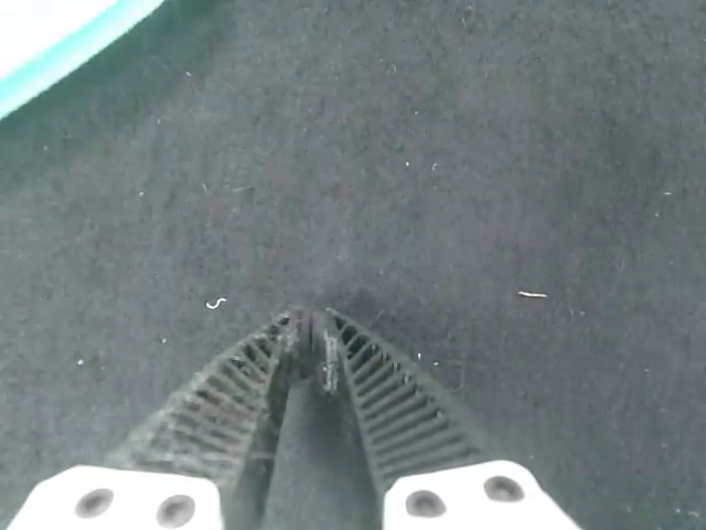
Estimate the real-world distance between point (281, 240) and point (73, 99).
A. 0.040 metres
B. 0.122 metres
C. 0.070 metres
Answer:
C
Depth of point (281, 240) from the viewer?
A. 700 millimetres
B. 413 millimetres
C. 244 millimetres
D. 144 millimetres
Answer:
D
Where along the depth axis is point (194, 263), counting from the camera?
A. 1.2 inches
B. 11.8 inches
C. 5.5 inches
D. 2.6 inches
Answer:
C
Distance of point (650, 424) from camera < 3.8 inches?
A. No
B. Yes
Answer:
A
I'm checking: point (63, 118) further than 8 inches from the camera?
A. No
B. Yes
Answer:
A
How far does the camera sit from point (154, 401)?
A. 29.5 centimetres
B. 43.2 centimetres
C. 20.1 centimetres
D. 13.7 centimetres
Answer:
D
